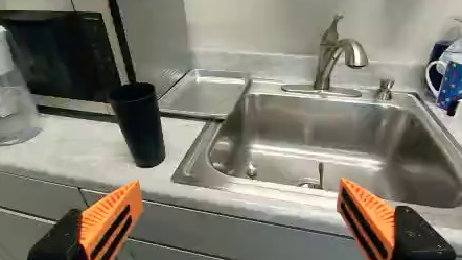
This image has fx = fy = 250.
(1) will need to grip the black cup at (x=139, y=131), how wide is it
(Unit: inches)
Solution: 3.1 inches
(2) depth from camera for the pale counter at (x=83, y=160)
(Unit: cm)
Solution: 56.9 centimetres
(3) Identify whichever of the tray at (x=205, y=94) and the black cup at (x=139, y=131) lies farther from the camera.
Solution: The tray
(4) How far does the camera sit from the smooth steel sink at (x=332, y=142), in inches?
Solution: 34.2 inches
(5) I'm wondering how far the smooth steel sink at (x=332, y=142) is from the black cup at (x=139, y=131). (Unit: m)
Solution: 0.647 metres
